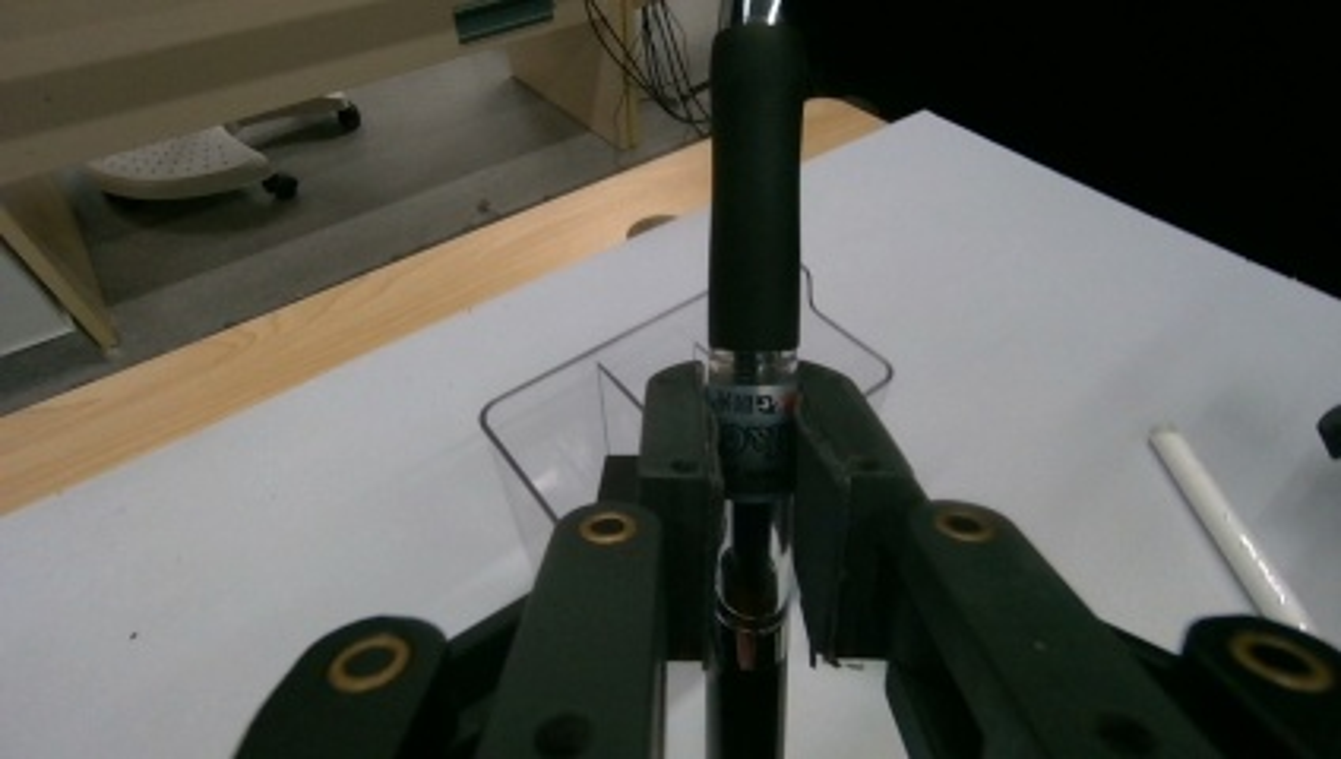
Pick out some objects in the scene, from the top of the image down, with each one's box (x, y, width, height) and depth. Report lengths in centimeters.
office chair: [85, 92, 276, 107], 149.4 cm
clear plastic container: [481, 269, 411, 291], 23.1 cm
white stick: [1151, 427, 162, 205], 27.4 cm

